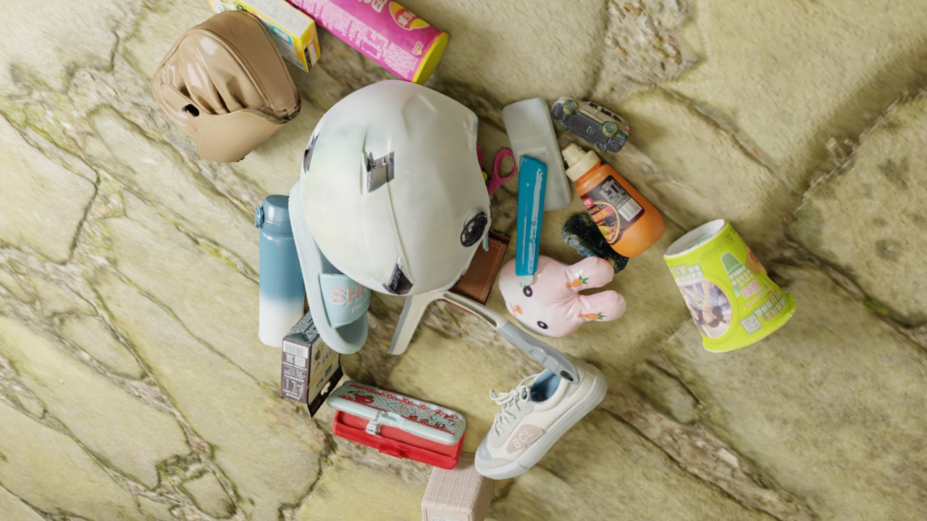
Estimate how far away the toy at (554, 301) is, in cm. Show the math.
Edges: (502, 297), (623, 297)
True span across the view ≈ 15.1 cm
Apparent span = 623 - 502 = 121 px
Focal length ≈ 660 px
Depth = focal length × true span / apparent span = 660 × 15.1 / 121 = 82.4 cm
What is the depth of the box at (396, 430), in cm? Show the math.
Edges: (326, 403), (462, 444)
True span across the view ≈ 20.8 cm
Apparent span = √((462 - 326)² + (444 - 403)²) = 142 px
Depth = focal length × true span / apparent span = 660 × 20.8 / 142 = 96.7 cm
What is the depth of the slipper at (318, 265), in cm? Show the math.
Edges: (289, 197), (362, 348)
True span across the view ≈ 22.1 cm
Apparent span = √((362 - 289)² + (348 - 197)²) = 168 px
Depth = focal length × true span / apparent span = 660 × 22.1 / 168 = 86.8 cm
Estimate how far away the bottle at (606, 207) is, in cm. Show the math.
Edges: (561, 151), (654, 244)
True span across the view ≈ 15.2 cm
Apparent span = √((654 - 561)² + (244 - 151)²) = 132 px
Depth = focal length × true span / apparent span = 660 × 15.2 / 132 = 76.0 cm
